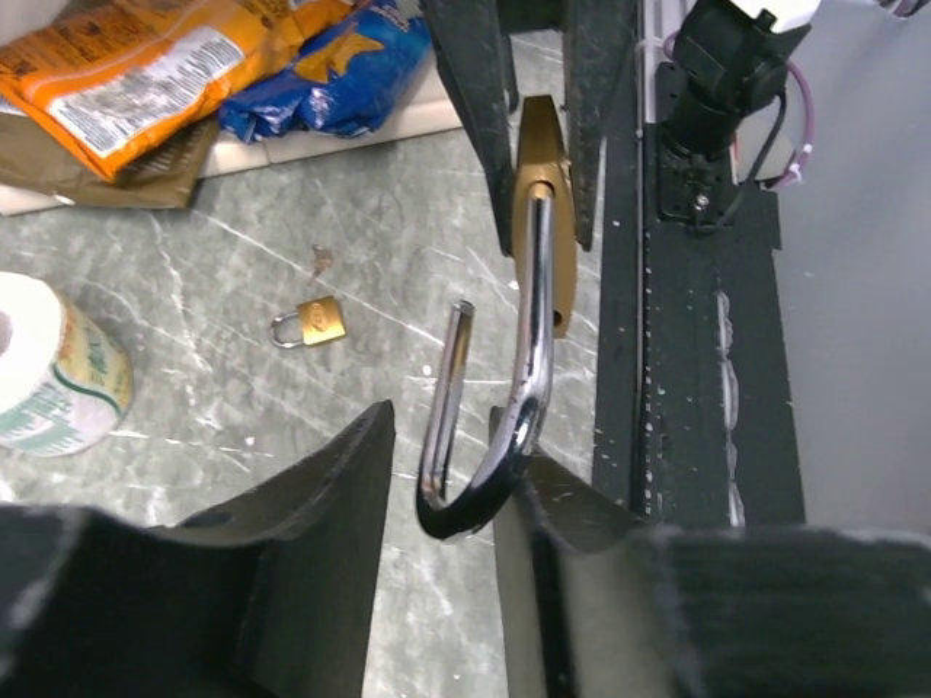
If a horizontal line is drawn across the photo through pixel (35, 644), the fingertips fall above it.
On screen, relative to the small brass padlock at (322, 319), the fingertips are lower.
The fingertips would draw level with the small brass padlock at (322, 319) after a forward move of 0.23 m.
